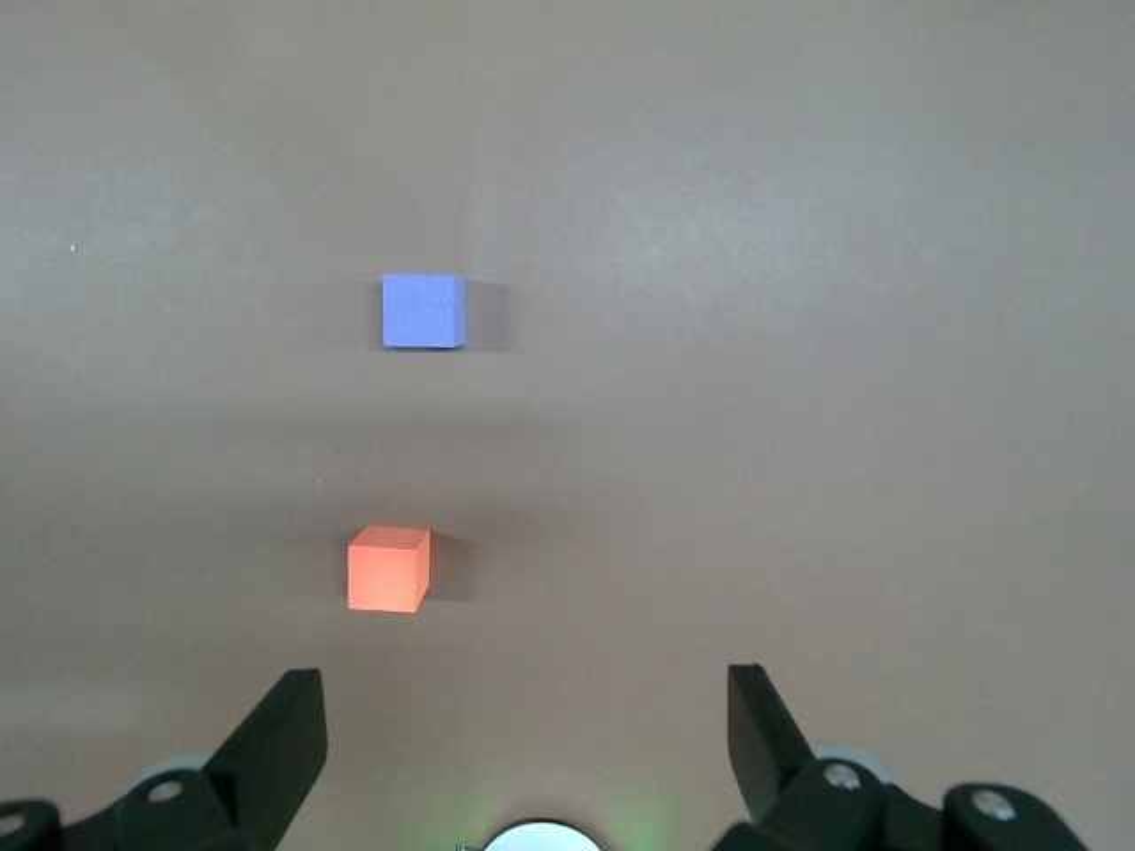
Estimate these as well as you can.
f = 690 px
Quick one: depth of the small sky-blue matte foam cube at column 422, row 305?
0.578 meters
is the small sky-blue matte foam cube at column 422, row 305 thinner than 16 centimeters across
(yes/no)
yes
